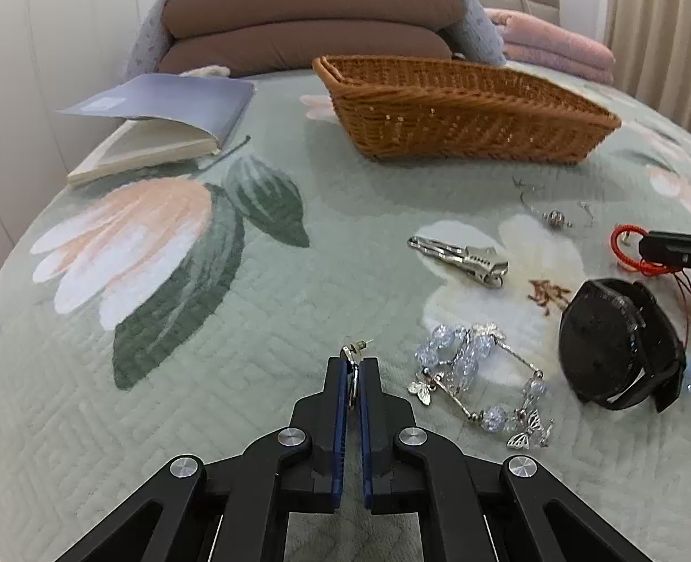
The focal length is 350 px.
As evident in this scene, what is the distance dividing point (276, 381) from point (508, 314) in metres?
0.108

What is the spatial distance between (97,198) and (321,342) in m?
0.255

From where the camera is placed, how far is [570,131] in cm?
23.9

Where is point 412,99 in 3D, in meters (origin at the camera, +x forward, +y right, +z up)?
(0.198, 0.042, 0.116)

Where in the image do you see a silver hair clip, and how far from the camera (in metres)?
[461, 255], 0.174 metres

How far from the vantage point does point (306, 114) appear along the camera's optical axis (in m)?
0.355

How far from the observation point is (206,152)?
0.285 meters

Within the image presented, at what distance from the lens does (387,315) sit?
0.153 metres

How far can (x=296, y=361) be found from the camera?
137 mm

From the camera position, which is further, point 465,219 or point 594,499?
point 465,219

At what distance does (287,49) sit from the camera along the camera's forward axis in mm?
558

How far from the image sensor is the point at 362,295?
6.36 inches

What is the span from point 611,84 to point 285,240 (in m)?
1.800

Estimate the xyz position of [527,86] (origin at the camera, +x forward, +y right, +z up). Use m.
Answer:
(0.350, 0.231, 0.249)

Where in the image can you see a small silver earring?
[355, 351]

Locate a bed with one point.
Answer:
[182, 319]

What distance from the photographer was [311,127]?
0.322 m

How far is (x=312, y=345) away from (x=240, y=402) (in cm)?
3.8

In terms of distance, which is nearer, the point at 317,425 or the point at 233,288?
the point at 317,425

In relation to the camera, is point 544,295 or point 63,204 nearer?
point 544,295

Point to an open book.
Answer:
(159, 122)
